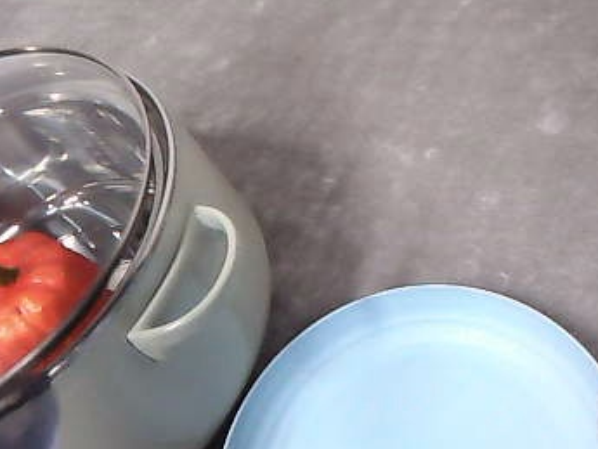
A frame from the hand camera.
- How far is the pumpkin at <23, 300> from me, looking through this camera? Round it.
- 39 centimeters from the camera.
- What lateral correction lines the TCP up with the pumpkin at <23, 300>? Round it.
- Approximately 15 centimeters left.
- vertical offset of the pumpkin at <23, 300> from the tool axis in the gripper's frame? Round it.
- Go 10 centimeters down.
